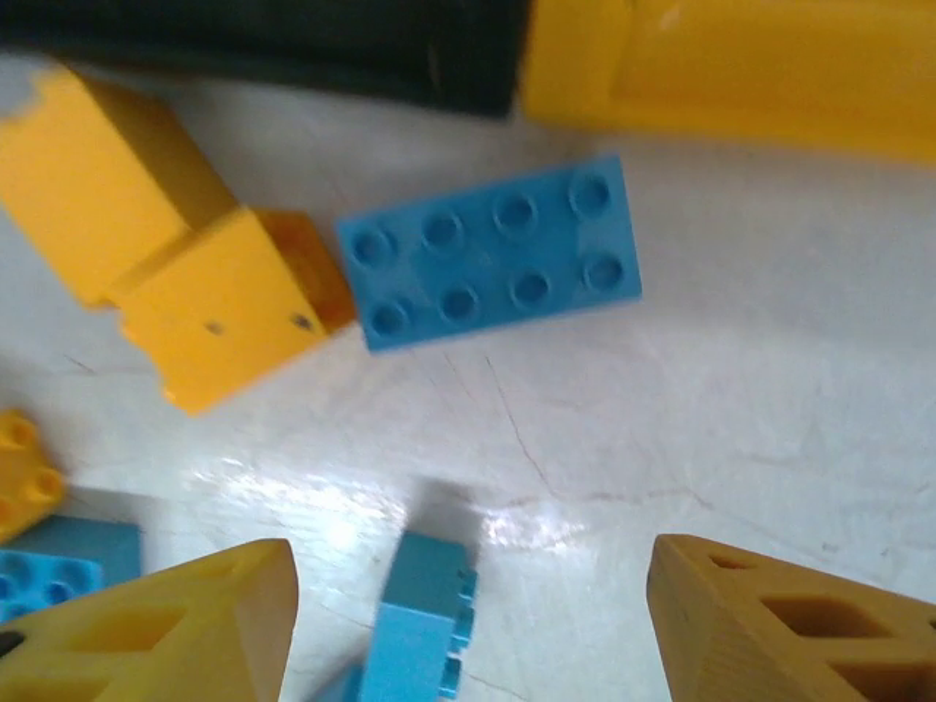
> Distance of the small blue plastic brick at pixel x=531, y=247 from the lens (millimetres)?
125 mm
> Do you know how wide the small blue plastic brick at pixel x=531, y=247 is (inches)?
1.2 in
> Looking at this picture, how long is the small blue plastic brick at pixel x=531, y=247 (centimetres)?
6.3 cm
